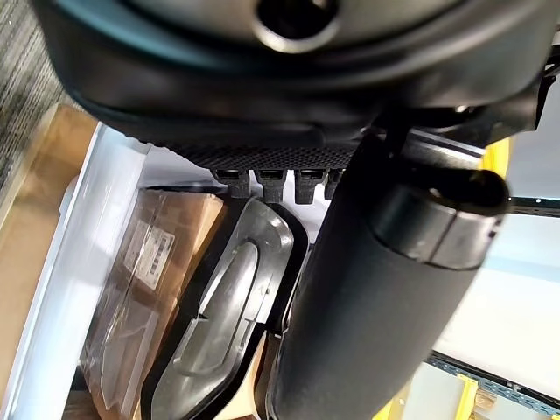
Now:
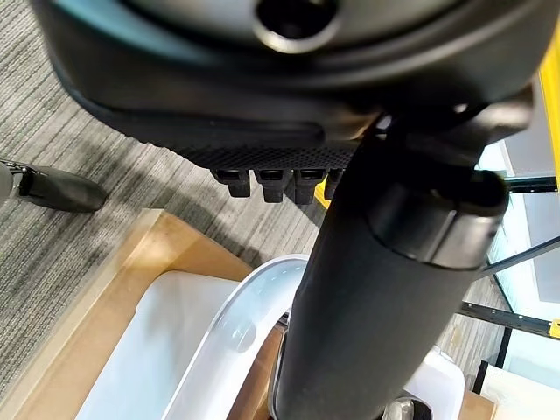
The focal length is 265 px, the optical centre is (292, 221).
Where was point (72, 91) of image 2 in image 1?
on the gripper
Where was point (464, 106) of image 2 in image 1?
on the gripper
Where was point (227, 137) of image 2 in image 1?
on the gripper
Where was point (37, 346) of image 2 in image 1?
out of view
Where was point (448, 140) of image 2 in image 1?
on the gripper
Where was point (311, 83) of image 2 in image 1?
on the gripper
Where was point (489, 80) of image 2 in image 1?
on the gripper
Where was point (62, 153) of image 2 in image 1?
out of view
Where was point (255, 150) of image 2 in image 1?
on the gripper
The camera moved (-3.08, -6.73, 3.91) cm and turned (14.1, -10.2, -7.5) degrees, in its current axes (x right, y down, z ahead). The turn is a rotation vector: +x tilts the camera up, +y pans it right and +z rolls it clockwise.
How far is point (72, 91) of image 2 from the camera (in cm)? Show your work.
Match in image 1: it moves with the camera, so can't triangulate
Depth by eye ≈ 5.3 cm
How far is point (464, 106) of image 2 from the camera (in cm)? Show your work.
Match in image 1: it moves with the camera, so can't triangulate
Depth by eye ≈ 5.8 cm
